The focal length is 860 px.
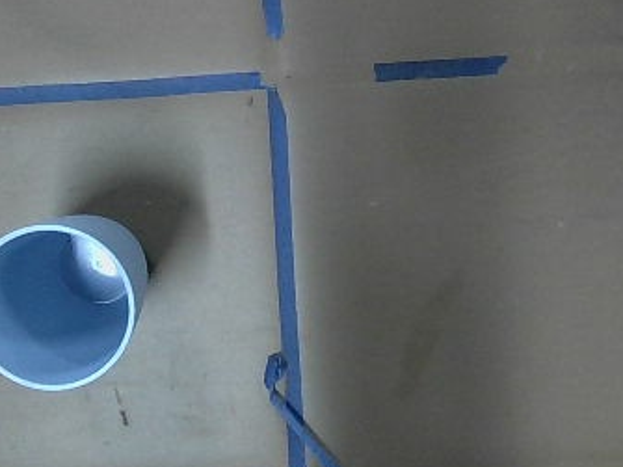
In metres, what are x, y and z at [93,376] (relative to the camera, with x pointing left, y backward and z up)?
(0.101, -0.399, -0.066)

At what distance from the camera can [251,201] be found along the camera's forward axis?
491 millimetres

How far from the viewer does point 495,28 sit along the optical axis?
475 millimetres

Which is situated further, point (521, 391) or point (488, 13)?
point (521, 391)

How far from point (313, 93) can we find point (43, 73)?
0.15m

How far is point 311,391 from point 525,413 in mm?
127

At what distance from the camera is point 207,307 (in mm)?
503

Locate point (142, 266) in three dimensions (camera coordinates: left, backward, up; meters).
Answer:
(0.092, -0.464, -0.018)

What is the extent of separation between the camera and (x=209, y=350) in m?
0.51

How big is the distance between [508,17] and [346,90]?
9.7 centimetres

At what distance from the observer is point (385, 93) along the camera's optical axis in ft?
1.58

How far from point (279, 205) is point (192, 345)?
0.321 ft

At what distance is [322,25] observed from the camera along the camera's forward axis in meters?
0.47

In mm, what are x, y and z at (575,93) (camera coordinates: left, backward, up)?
(-147, -483, 78)

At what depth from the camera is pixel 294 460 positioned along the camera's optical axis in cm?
52.1

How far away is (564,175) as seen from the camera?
1.613ft

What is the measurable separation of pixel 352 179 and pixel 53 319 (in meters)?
0.18

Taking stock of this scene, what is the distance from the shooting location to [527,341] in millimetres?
509

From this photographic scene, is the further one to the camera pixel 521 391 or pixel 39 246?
pixel 521 391

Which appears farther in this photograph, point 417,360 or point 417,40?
point 417,360
